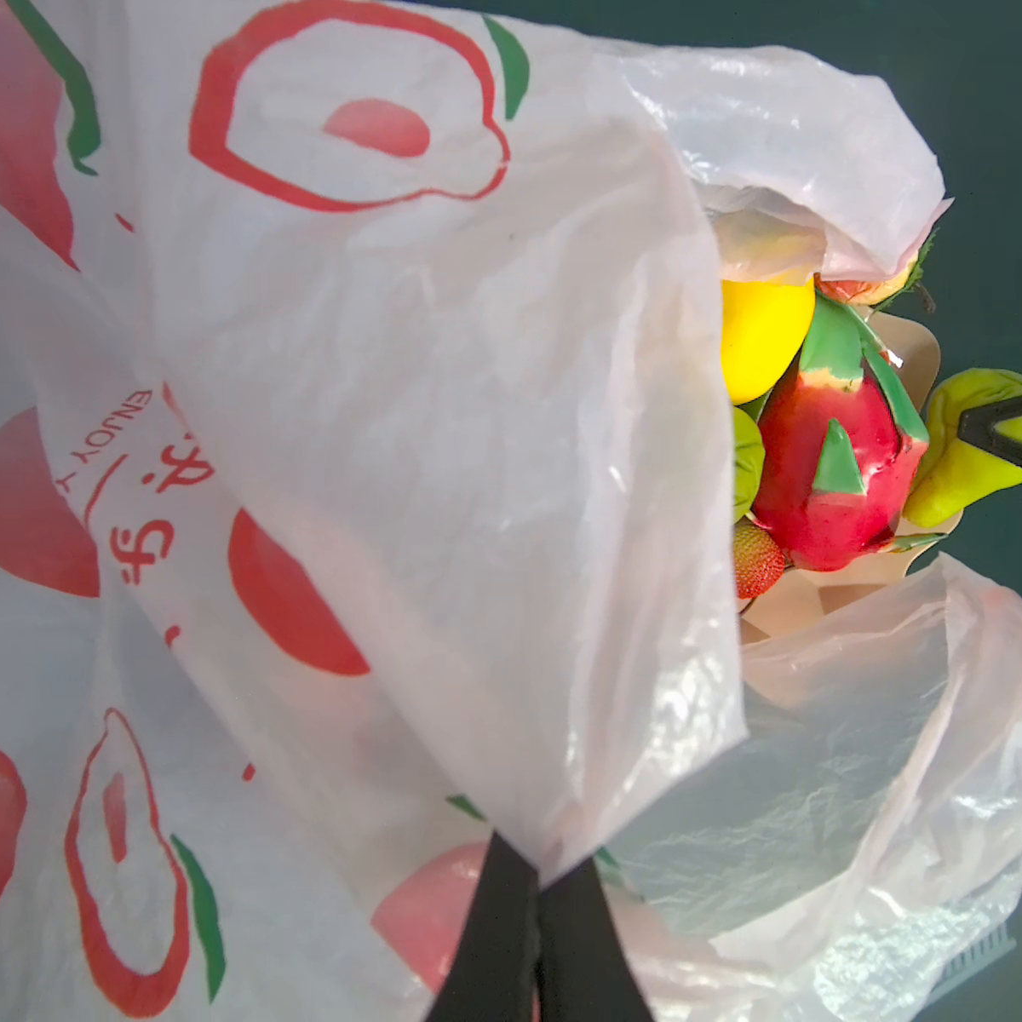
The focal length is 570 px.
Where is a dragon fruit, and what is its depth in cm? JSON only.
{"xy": [841, 423], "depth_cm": 29.4}
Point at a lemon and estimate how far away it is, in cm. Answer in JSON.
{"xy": [766, 310], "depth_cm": 27.2}
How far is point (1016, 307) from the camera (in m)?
0.51
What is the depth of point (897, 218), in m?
0.19
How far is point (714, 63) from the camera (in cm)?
13.1
